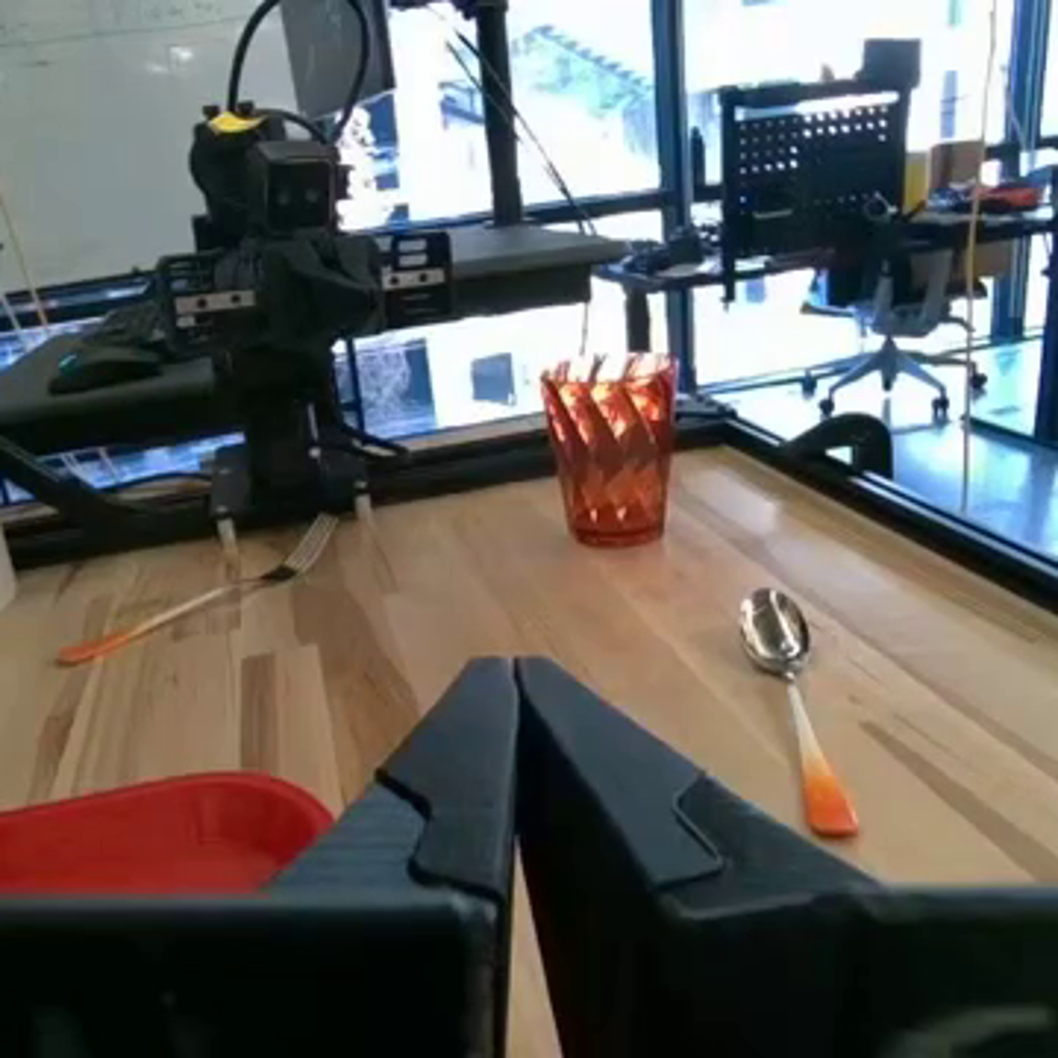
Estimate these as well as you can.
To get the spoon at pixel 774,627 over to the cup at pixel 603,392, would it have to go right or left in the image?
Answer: left
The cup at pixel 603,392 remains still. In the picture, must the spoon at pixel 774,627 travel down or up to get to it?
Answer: up
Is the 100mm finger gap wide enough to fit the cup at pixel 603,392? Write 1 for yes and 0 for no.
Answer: 1
